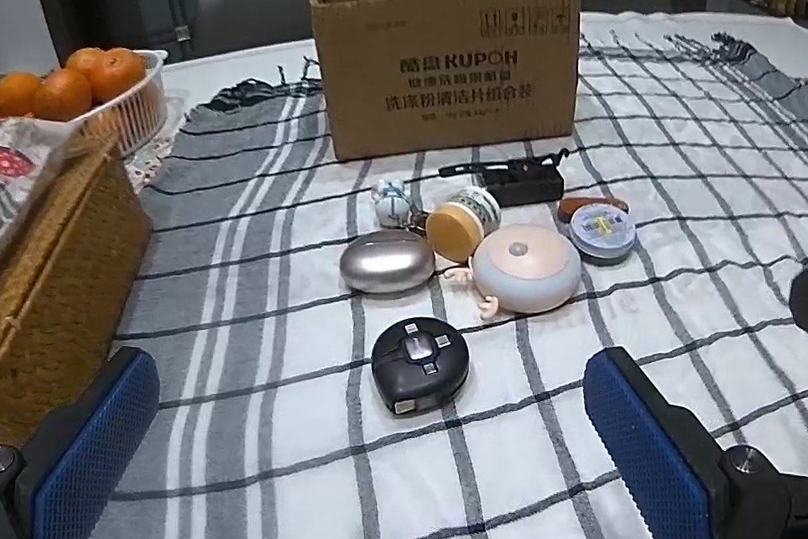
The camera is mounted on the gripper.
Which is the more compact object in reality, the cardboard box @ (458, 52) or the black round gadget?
black round gadget
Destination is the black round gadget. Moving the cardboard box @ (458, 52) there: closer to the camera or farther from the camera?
closer
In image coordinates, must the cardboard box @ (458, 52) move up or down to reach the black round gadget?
down
